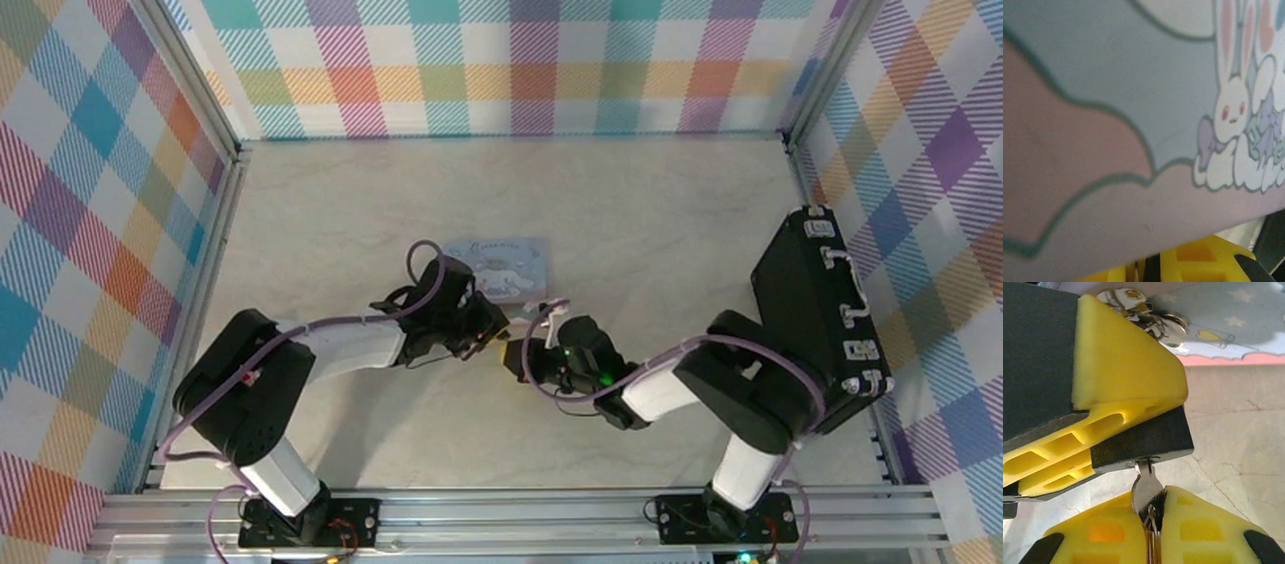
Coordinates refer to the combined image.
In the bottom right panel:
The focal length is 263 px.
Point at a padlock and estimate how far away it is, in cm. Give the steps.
Location: (1159, 437)
Endpoints: (1091, 455), (1188, 429)
Span in pixels = sqrt((1188 - 1091)^2 + (455 - 429)^2) = 100 px
Real span ≈ 3.1 cm
Distance = focal length * real span / span in pixels = 263 * 3.1 / 100 = 8.2 cm
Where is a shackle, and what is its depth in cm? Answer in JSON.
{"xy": [1139, 307], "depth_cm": 9.2}
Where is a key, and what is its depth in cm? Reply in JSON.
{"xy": [1147, 487], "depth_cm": 8.1}
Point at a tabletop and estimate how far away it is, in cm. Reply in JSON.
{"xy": [1273, 443], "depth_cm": 10.7}
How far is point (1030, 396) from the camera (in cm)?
6.0
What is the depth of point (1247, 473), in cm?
11.2
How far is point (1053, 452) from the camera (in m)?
0.069
